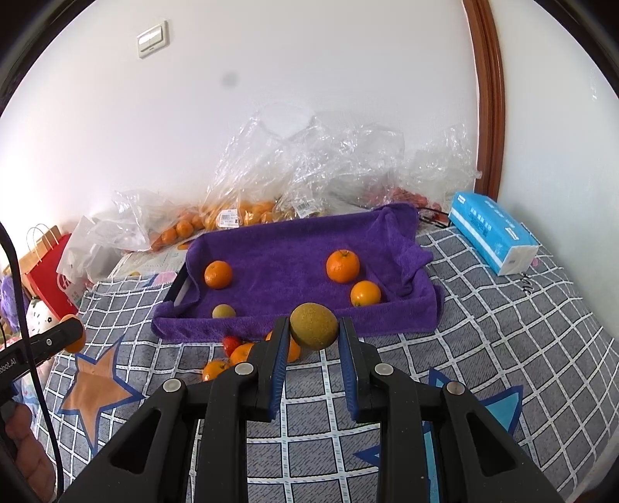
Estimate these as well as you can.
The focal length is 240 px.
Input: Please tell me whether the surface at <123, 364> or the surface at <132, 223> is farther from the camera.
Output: surface at <132, 223>
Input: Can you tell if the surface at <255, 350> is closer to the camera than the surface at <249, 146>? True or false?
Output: True.
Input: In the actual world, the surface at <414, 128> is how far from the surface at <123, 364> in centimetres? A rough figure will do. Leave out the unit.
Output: 69
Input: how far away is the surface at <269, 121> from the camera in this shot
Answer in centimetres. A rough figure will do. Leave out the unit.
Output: 44
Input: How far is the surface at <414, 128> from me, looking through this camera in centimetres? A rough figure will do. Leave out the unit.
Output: 45
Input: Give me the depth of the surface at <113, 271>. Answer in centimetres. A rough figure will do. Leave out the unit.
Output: 41
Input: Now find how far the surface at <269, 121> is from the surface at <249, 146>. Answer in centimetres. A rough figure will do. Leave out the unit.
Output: 9
